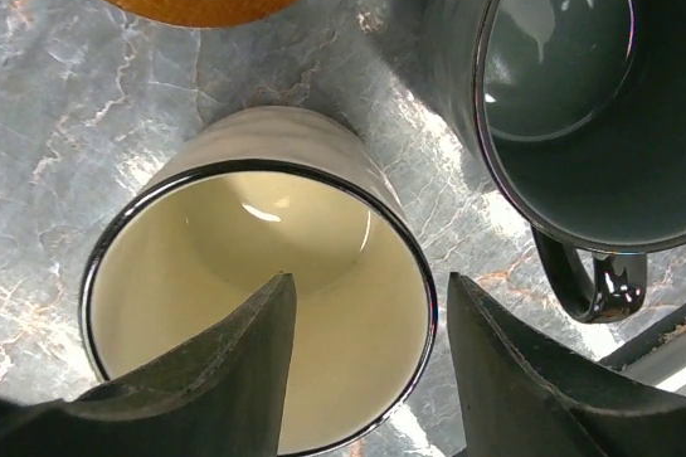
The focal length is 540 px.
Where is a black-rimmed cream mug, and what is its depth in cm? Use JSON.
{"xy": [271, 203], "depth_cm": 20.7}
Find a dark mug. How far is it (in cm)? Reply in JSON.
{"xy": [641, 45], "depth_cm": 18.9}
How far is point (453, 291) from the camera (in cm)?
13.8
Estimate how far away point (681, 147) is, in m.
0.160
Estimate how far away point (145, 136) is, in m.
0.198
